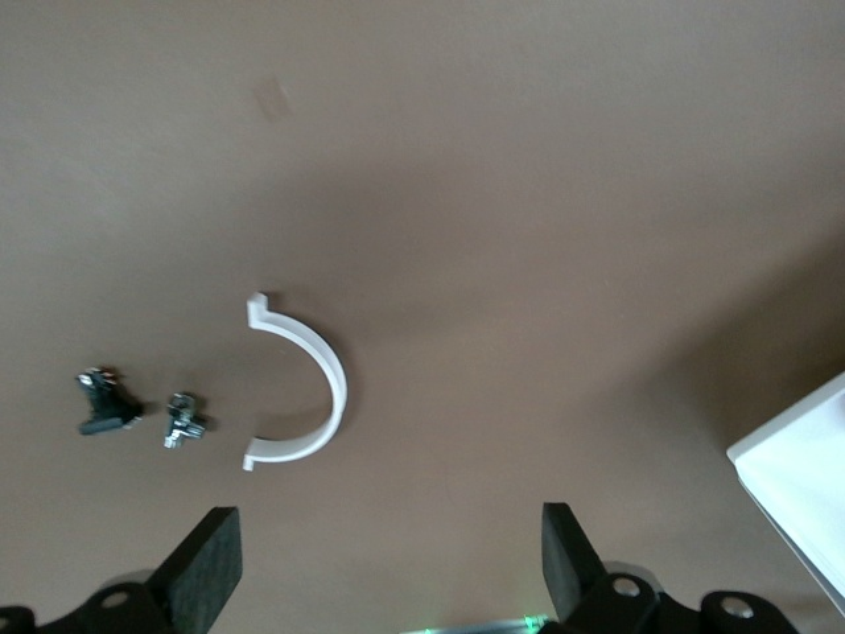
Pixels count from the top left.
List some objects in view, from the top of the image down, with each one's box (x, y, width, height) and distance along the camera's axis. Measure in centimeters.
white curved plastic part: [243, 293, 104, 179], 46.0 cm
black metal fitting: [77, 367, 66, 68], 50.8 cm
white box: [727, 374, 118, 240], 48.9 cm
silver metal connector: [164, 392, 41, 57], 51.7 cm

